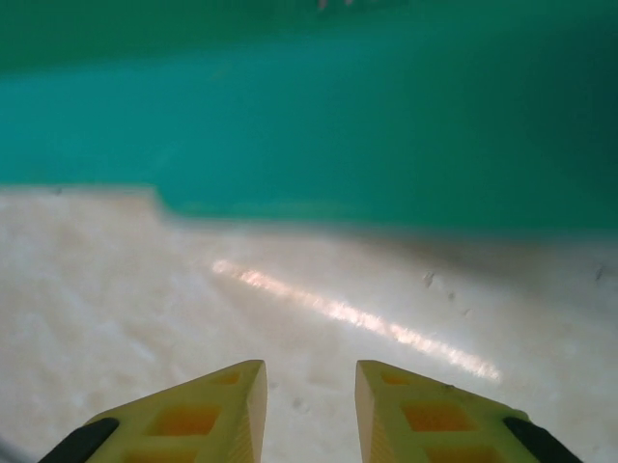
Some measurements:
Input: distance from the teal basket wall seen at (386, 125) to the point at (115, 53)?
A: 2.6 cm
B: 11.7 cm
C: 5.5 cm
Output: B
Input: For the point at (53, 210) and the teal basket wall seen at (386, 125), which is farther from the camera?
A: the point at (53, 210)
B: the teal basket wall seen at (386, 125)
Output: A
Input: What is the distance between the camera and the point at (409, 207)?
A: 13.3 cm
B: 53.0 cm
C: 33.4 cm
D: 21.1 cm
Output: A
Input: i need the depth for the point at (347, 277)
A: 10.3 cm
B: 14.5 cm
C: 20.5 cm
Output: B
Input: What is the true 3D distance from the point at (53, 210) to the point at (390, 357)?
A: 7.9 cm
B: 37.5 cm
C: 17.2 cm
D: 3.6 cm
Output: C
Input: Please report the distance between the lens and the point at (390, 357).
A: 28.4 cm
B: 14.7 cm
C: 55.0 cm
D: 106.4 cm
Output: B
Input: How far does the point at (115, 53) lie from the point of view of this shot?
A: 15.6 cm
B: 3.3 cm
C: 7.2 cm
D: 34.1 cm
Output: A
